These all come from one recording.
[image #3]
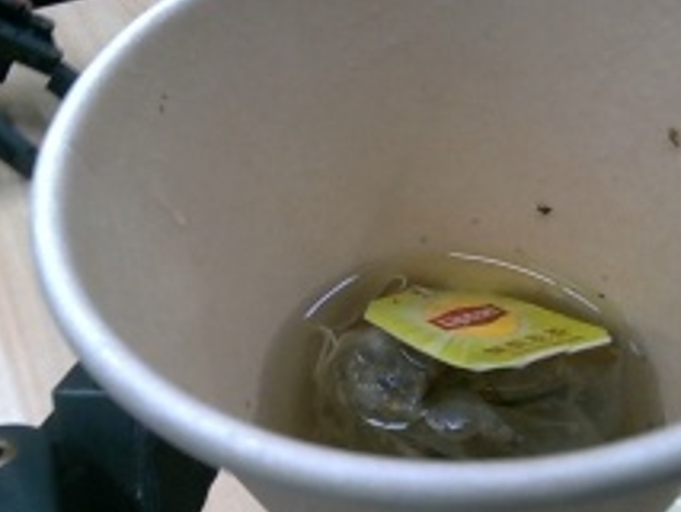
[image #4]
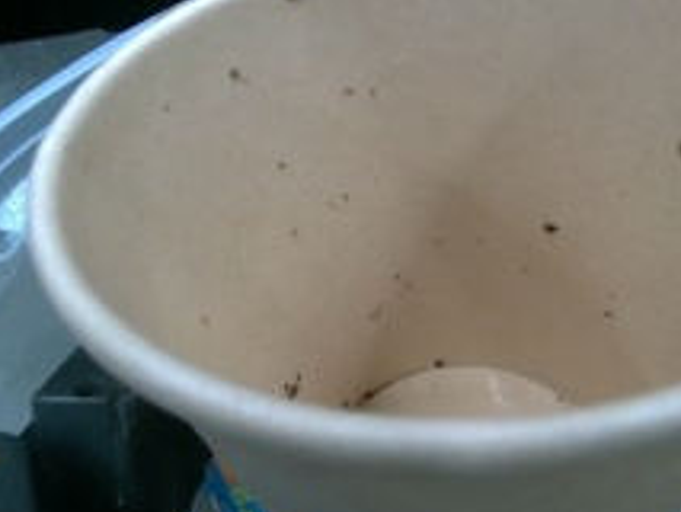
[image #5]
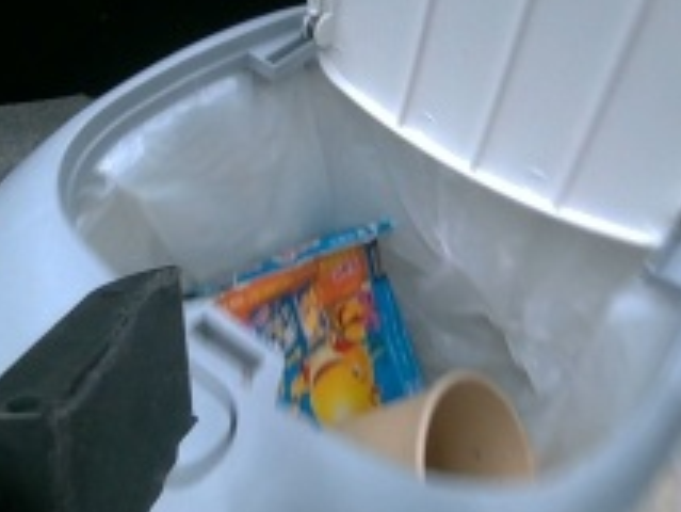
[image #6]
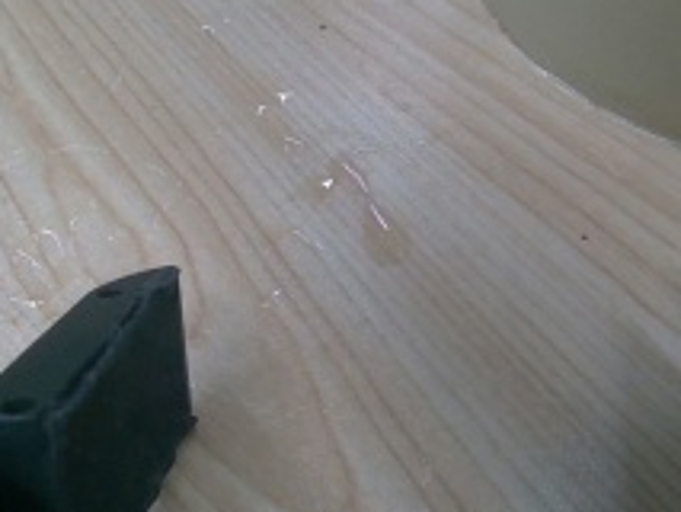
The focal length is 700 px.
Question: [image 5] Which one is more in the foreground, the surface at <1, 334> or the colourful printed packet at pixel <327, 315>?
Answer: The surface at <1, 334>

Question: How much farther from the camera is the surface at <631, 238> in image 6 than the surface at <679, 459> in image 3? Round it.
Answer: 0.07 metres

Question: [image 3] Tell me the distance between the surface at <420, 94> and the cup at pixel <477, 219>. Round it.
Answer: ~0.03 metres

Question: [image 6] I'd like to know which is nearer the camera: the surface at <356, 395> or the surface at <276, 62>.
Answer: The surface at <356, 395>

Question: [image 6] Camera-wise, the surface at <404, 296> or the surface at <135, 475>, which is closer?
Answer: The surface at <135, 475>

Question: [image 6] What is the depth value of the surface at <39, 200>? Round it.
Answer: ~0.12 metres

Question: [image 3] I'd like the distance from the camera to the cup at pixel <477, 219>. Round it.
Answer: ~0.13 metres

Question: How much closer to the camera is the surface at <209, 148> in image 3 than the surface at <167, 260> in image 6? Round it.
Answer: 0.03 metres

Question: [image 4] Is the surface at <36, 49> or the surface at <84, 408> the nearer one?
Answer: The surface at <84, 408>

